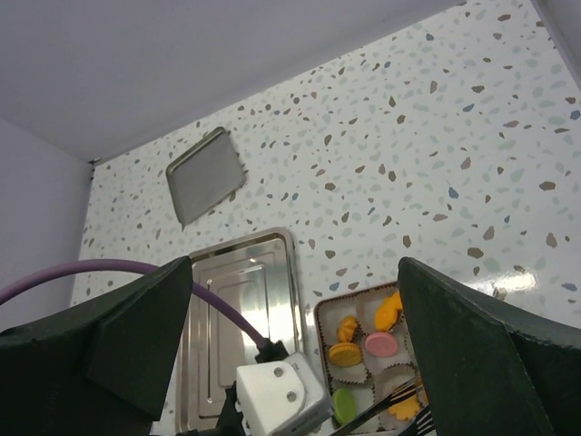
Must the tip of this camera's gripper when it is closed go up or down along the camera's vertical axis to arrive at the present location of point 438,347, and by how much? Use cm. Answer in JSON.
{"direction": "down", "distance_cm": 1.9}

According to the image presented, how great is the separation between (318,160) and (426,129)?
200 mm

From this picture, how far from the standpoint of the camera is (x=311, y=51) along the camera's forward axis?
0.769m

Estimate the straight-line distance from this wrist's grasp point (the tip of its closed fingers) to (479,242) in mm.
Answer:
446

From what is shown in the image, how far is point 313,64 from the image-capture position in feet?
2.549

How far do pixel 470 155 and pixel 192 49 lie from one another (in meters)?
0.586

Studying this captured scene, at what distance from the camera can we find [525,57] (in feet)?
1.872

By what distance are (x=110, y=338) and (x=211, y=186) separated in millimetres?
724

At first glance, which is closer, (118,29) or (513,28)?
(513,28)

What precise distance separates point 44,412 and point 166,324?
0.181 ft

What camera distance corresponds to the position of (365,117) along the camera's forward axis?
671mm

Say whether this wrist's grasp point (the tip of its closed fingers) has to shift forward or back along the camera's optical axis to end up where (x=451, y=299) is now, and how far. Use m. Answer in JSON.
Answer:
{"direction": "back", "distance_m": 0.050}

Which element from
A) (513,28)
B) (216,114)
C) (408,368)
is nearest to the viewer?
(408,368)

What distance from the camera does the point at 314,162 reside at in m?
0.687

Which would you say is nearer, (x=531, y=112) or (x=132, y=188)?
(x=531, y=112)

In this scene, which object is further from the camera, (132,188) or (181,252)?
(132,188)

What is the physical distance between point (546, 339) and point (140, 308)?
9.8 centimetres

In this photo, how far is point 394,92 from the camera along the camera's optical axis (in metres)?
0.660

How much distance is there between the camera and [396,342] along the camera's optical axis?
1.590 feet

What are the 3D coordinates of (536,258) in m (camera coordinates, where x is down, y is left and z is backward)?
(0.047, -0.318, -0.471)

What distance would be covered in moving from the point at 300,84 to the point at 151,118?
1.365 feet

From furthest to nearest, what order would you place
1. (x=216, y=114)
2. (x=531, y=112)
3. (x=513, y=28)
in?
(x=216, y=114)
(x=513, y=28)
(x=531, y=112)

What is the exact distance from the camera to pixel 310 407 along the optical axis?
219 millimetres

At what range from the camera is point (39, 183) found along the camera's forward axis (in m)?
0.928

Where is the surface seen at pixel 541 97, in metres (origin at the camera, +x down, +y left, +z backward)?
(-0.192, -0.372, -0.538)

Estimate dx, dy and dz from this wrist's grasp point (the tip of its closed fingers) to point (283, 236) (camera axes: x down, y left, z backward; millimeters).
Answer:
(6, 24, -502)

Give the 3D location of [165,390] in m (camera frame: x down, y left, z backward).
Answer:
(0.057, 0.045, -0.121)
